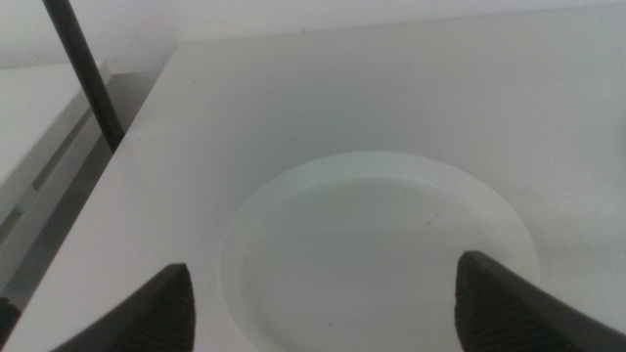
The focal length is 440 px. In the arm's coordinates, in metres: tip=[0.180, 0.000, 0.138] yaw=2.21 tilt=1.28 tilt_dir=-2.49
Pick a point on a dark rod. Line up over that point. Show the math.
Dark rod: pixel (110, 128)
Going straight down, the gripper lands: below the image
Gap right in the image ≈ -0.206 m
Gap up in the image ≈ 0.296 m
Image right, in the arm's axes = (cos(yaw), sin(yaw)) = (cos(2.21), sin(2.21)) = (-0.597, 0.803)
Image up, in the arm's axes = (-sin(yaw), cos(yaw)) = (-0.803, -0.597)
Move = gap right × image right + gap up × image up = -0.206 × (-0.597, 0.803) + 0.296 × (-0.803, -0.597) = (-0.115, -0.342) m
Goal = tip + move = (0.180, 0.000) + (-0.115, -0.342) = (0.065, -0.342) m
Length of the move = √((-0.115)² + (-0.342)²) = 0.361 m
Lined up already (within 0.02 m)? 0.361 ≥ 0.02, so no
